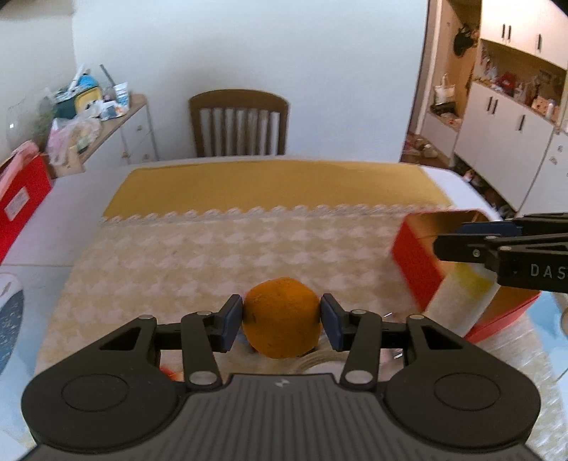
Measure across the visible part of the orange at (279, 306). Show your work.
Physical size ≈ 4.8 cm
Edges: (277, 278), (284, 358)
Size in pixels = √((284 − 277)² + (358 − 278)²) = 80 px
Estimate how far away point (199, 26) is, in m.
0.788
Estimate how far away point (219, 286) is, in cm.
31.2
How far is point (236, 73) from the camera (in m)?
0.965
